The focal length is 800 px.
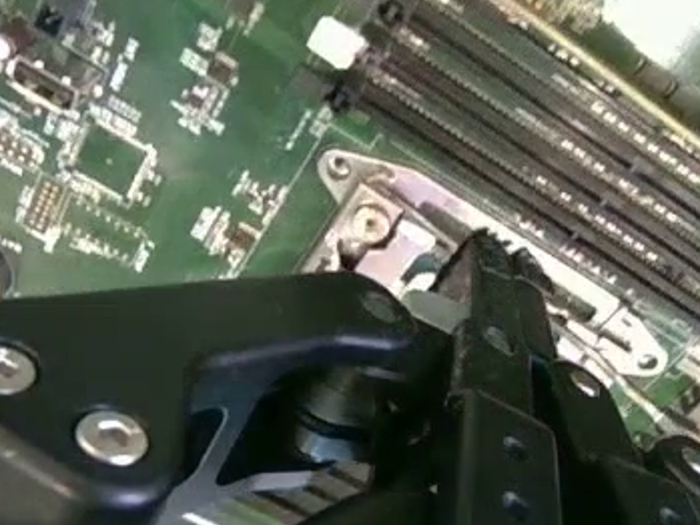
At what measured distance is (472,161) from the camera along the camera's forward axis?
0.585ft

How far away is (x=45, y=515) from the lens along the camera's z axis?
0.067 metres

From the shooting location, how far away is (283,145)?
18.7 cm

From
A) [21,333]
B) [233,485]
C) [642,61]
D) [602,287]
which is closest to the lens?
[21,333]

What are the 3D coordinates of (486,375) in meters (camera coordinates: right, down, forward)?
(0.019, 0.015, 0.107)

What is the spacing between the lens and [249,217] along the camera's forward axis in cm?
19.8

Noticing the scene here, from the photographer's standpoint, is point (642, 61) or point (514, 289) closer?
point (514, 289)

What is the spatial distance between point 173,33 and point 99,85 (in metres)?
0.022

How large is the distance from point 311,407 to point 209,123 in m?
0.100

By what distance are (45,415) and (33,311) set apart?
0.015 m

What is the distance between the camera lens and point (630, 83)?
0.167m

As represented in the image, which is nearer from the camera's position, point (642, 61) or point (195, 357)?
point (195, 357)

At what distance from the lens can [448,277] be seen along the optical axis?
0.514 ft

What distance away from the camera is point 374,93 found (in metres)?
0.173

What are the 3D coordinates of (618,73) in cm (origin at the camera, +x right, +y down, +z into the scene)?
(5.7, -4.0, 16.7)

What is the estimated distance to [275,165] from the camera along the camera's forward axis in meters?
0.190

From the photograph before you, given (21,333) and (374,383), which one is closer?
(21,333)

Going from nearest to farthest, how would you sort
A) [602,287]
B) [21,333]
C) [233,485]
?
[21,333] < [233,485] < [602,287]

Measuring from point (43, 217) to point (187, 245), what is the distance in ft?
0.117

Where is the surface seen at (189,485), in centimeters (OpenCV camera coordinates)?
(-1.8, 2.6, 9.3)

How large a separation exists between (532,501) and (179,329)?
4.2 cm

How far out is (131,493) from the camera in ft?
0.223
